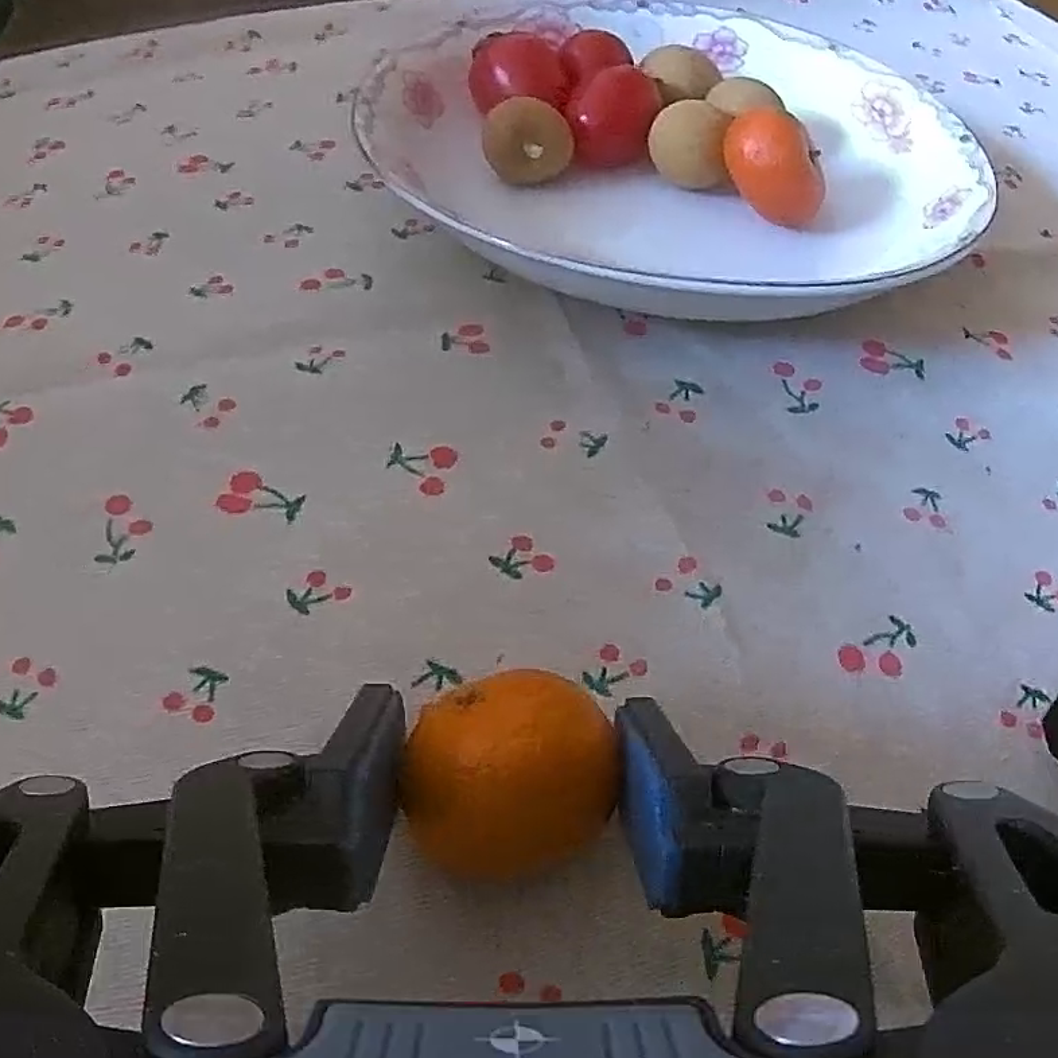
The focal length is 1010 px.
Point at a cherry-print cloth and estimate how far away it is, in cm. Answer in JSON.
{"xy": [96, 434], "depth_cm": 21.4}
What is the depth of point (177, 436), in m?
0.215
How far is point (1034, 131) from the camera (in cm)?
34.5
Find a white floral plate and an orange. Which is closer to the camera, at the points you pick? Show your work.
White floral plate: at (910, 185), depth ≈ 27.7 cm
Orange: at (506, 773), depth ≈ 12.9 cm
Depths: 12.9 < 27.7
Closer to the camera: orange
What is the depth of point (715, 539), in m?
0.204
